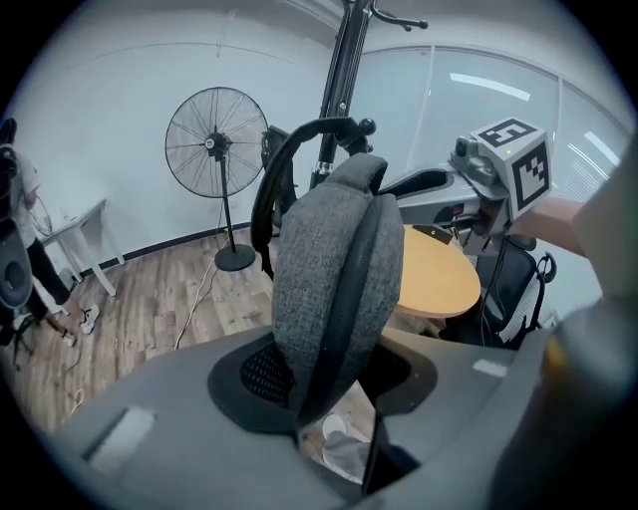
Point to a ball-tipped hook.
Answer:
(367, 125)

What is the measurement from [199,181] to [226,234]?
898mm

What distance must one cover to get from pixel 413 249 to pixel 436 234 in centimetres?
30.2

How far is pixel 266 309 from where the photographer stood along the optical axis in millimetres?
1017

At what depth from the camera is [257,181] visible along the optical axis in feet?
5.327

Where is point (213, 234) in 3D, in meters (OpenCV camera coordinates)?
(-1.292, -0.203, 1.600)

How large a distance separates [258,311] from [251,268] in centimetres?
45.8

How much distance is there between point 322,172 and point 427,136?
1.322 metres

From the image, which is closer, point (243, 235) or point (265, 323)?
point (265, 323)

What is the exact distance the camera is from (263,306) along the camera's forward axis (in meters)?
1.031

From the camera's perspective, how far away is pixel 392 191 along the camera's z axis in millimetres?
169

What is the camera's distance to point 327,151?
0.256 meters

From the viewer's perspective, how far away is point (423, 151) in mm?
964

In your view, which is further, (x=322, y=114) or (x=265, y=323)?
(x=265, y=323)

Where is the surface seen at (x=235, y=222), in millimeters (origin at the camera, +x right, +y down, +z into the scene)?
(-1061, -362, 1730)

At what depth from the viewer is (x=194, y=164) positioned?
768 mm

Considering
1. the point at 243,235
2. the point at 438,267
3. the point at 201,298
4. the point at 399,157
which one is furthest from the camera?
the point at 243,235

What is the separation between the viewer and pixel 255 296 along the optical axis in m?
1.083

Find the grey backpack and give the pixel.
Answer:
(329, 260)
